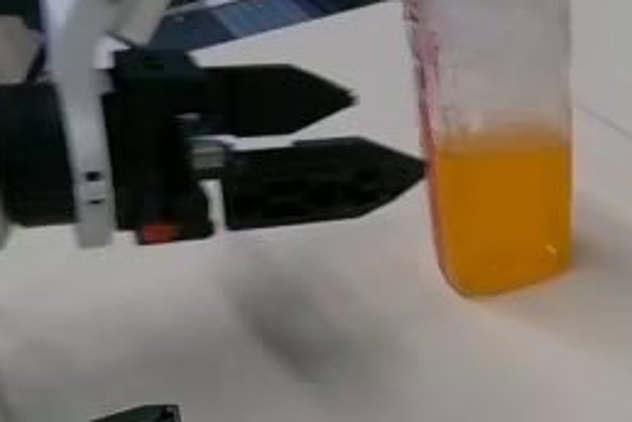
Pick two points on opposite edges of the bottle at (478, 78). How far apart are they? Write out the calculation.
Physical span ≈ 5.6 cm
Edge pixels: (417, 83), (566, 73)
Span in the image = √((566 - 417)² + (83 - 73)²) = 149 px
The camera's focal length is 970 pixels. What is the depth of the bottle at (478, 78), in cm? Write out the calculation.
Depth = focal length × physical span / span in the image = 970 × 5.6 / 149 = 36.5 cm
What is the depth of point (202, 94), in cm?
33.1
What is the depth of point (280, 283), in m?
0.425
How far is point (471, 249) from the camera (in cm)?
39.0
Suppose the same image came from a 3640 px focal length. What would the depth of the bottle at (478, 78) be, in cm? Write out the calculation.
Depth = focal length × physical span / span in the image = 3640 × 5.6 / 149 = 136.8 cm
